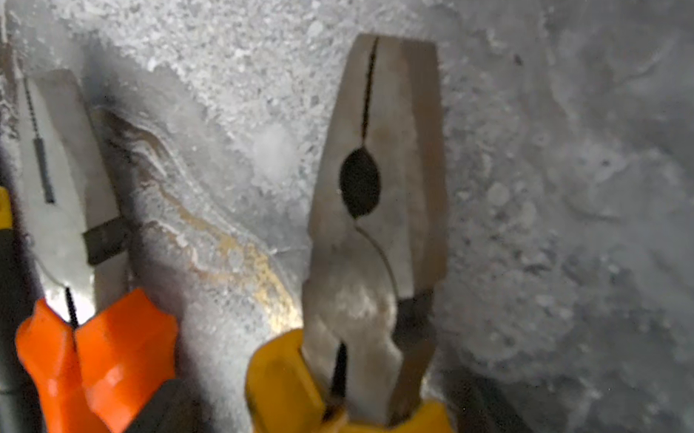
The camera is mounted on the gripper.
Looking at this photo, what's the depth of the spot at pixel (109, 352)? 12.2 centimetres.
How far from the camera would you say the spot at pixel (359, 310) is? 8.5 centimetres.
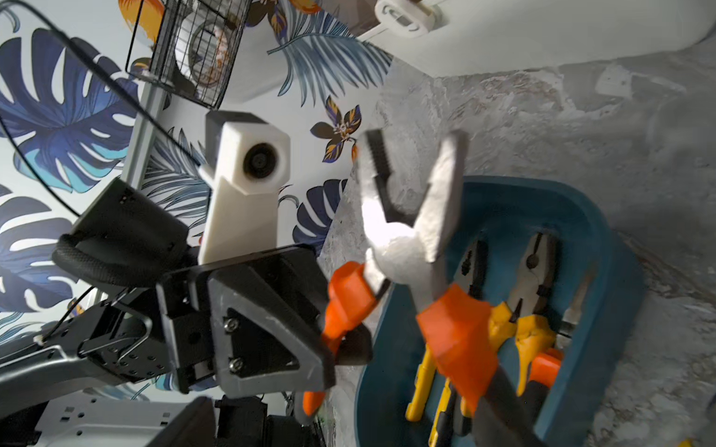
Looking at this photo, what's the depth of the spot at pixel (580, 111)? 26.2 centimetres.
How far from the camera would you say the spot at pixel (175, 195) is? 63.5 centimetres.
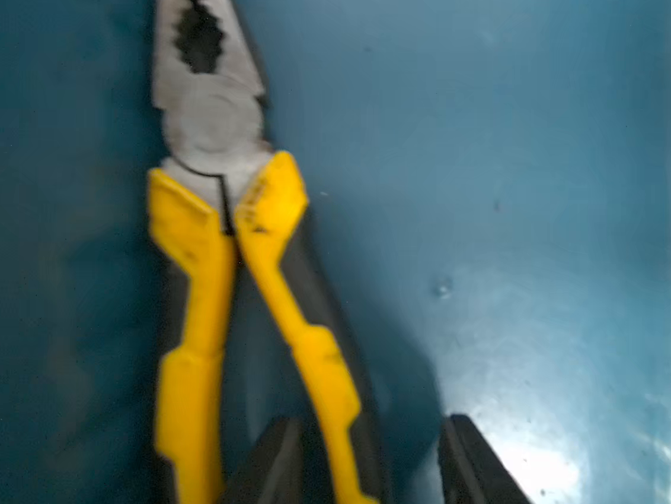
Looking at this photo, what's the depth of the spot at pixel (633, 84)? 9.7 centimetres.
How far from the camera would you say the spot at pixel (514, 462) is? 10.4 centimetres.
